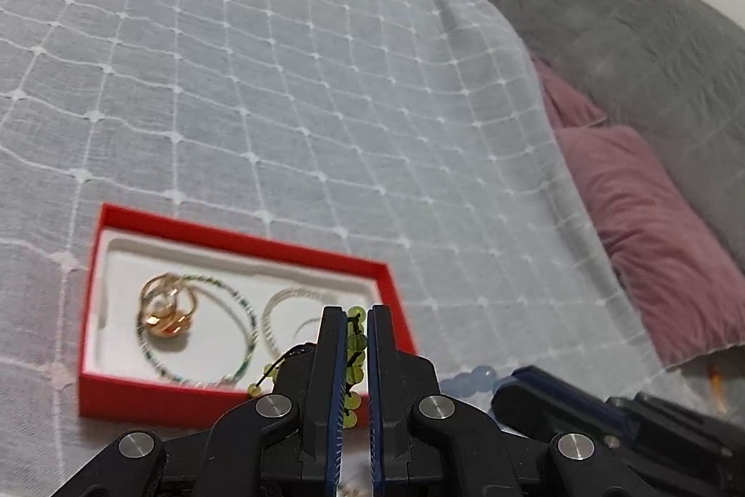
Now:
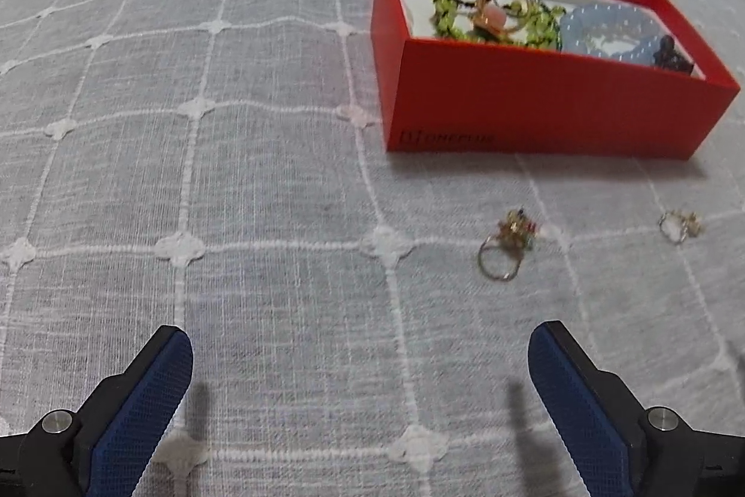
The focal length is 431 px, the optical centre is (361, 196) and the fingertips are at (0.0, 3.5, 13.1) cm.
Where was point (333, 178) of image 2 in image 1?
[30, 444]
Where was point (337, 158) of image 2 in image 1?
[36, 419]
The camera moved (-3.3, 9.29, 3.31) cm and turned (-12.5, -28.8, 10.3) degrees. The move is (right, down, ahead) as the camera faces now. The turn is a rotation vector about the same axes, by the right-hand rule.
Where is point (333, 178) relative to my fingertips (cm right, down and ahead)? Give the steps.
Match in image 1: (30, 444)
Lens distortion: too large to triangulate
Estimated depth ≈ 15.5 cm
Right of the camera = (x - centre x) · depth / focal length = (333 - 361) · 15.5 / 431 = -1.0 cm
Down from the camera = (y - centre y) · depth / focal length = (178 - 196) · 15.5 / 431 = -0.6 cm
Offset = (right, down, depth) - fingertips = (-1.0, -0.6, 15.5) - (0.0, 3.5, 13.1) = (-1.0, -4.1, 2.4) cm
Between the fingers? no
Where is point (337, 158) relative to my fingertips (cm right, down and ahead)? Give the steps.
Match in image 1: (36, 419)
Lens distortion: too large to triangulate
Estimated depth ≈ 16.0 cm
Right of the camera = (x - centre x) · depth / focal length = (337 - 361) · 16.0 / 431 = -0.9 cm
Down from the camera = (y - centre y) · depth / focal length = (158 - 196) · 16.0 / 431 = -1.4 cm
Offset = (right, down, depth) - fingertips = (-0.9, -1.4, 16.0) - (0.0, 3.5, 13.1) = (-0.9, -4.9, 2.9) cm
Between the fingers? no
